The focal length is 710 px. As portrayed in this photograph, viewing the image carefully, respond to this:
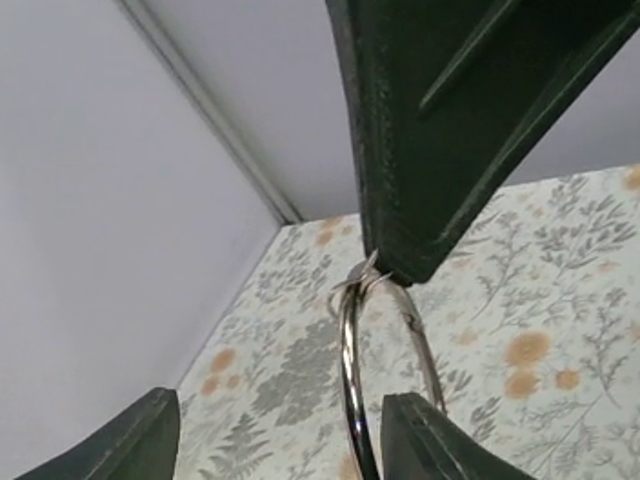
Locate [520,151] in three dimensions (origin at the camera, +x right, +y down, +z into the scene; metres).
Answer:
(0.045, -0.019, 0.162)

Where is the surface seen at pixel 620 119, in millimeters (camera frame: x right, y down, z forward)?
(317, -126, 773)

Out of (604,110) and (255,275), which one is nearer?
(604,110)

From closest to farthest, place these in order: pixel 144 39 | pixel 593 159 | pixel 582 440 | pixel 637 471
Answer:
1. pixel 637 471
2. pixel 582 440
3. pixel 593 159
4. pixel 144 39

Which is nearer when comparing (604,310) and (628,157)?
(604,310)

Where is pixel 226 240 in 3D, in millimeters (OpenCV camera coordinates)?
(-136, 3, 1028)

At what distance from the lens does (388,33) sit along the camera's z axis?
155 millimetres

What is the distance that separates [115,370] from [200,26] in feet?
1.476

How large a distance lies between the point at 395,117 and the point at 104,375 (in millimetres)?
777

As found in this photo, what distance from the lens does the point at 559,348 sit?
0.607 metres

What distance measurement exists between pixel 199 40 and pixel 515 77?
2.759 ft

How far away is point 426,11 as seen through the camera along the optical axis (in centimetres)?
15.8

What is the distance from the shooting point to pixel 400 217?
0.156 m

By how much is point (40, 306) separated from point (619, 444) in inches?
24.41

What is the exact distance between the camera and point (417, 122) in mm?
157

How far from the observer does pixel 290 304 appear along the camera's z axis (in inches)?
35.24

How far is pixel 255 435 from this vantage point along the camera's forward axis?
2.419 feet

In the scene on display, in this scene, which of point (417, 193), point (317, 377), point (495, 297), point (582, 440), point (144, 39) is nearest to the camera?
point (417, 193)

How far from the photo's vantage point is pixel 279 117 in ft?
3.231

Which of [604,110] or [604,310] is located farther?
[604,110]

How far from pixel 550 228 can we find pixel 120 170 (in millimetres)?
523

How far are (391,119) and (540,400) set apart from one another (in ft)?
1.563

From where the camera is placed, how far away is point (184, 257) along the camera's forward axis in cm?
96.6
